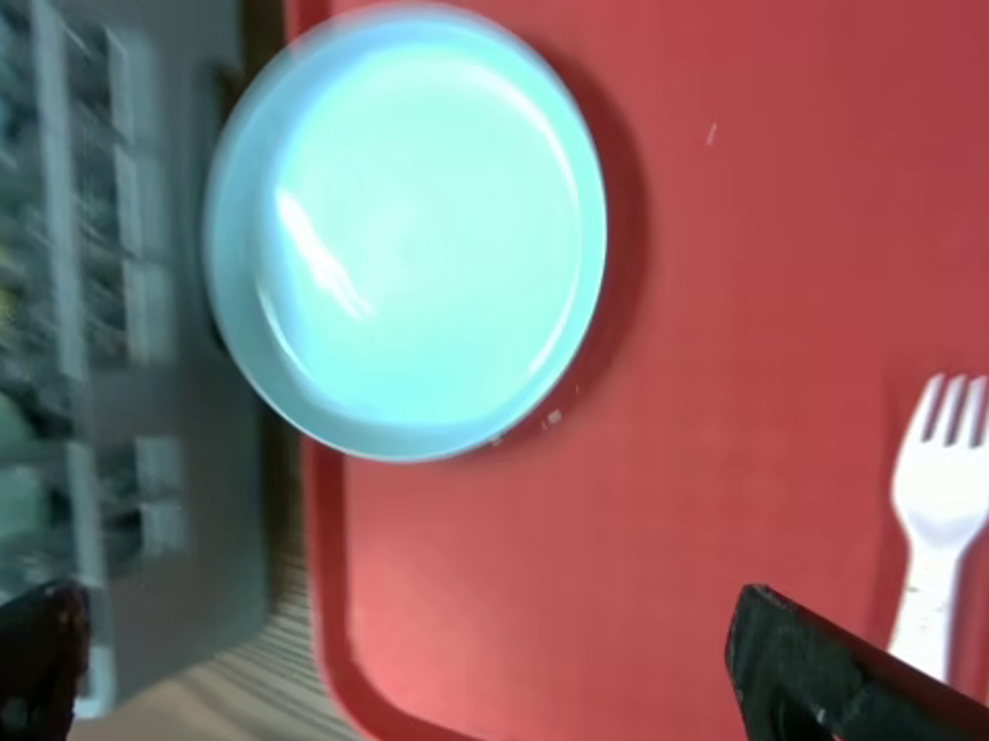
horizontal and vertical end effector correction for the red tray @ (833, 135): Right: 141 mm and up: 50 mm.
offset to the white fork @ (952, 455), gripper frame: Right: 172 mm, down: 40 mm and forward: 109 mm.
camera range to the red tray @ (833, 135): 221 mm.
